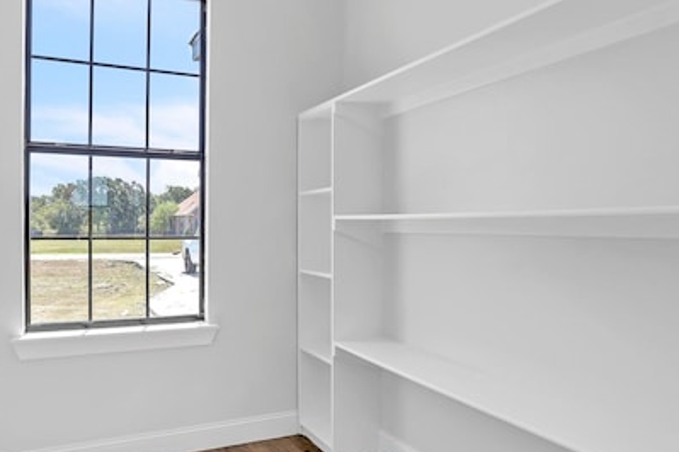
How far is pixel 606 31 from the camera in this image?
170 centimetres

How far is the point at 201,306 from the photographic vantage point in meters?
3.13

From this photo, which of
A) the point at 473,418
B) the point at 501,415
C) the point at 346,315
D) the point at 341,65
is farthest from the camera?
the point at 341,65

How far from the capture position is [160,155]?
9.92ft

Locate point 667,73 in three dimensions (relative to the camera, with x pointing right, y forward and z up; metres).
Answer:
(0.88, 1.55, 0.41)

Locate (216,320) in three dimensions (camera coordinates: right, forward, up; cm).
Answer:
(-65, 308, -50)

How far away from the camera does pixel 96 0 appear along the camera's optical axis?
2.90m

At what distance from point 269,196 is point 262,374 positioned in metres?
0.98

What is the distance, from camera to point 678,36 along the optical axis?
152 cm

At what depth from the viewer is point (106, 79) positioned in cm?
291

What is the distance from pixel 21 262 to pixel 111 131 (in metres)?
0.76

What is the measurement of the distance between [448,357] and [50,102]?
2206 millimetres

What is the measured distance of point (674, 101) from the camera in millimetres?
1536

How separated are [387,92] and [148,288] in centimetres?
157

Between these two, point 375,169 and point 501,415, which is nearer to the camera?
point 501,415

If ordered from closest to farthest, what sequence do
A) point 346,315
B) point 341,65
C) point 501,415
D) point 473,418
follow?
1. point 501,415
2. point 473,418
3. point 346,315
4. point 341,65

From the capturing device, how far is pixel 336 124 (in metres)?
2.74

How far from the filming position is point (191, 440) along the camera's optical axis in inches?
118

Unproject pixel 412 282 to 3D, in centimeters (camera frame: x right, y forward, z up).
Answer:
(33, 265, -26)

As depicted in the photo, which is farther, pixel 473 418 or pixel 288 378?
pixel 288 378

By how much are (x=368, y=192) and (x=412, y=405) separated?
1.02 m

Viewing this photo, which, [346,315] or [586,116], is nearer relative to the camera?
[586,116]

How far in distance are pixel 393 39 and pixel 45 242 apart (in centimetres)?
194
